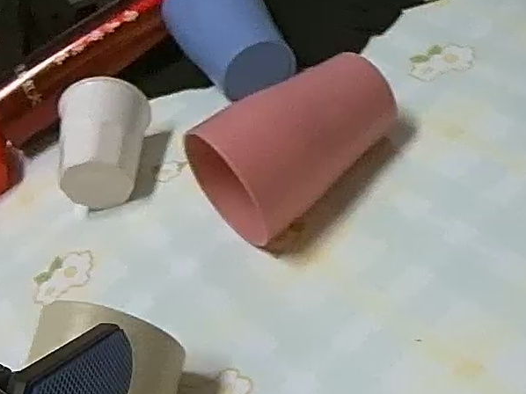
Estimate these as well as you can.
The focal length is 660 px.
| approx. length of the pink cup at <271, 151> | 4.5 in |
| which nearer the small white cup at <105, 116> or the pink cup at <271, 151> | the pink cup |
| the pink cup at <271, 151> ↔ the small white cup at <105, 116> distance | 5.5 in |
